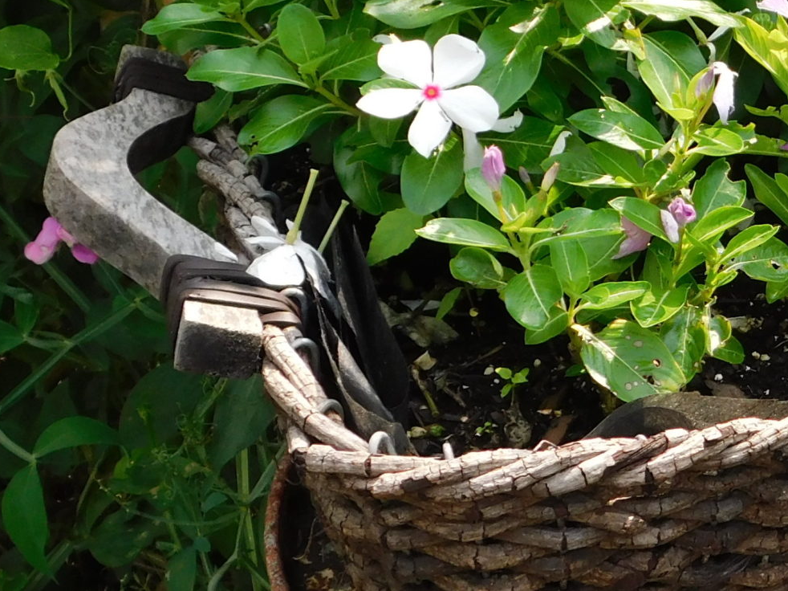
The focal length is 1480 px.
1. The white five-petal flower near (x=433, y=89) — how wide is it in reality? A rough figure will do.
Just about 41 mm.
